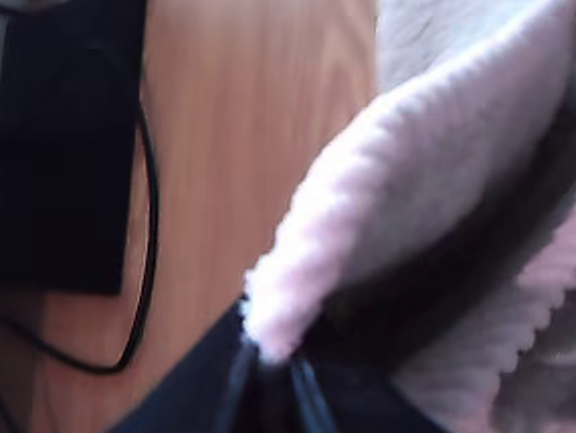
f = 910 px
Query: Estimate how far the black stand at (x=55, y=136) lies from the spot at pixel (x=290, y=160) in the physical scene.
Result: 207 mm
Query: Compare the depth of the spot at pixel (x=221, y=393) and the black stand at (x=55, y=136). Which is farther?
Result: the black stand at (x=55, y=136)
Query: Checking: how far is the spot at pixel (x=142, y=367) from my camera right now?
Result: 459 mm
Query: Could you work out the distance between the spot at pixel (x=142, y=367) and the spot at pixel (x=221, y=393)?
Result: 367 mm
Query: Depth reading at the spot at pixel (x=290, y=160)?
Result: 389 mm
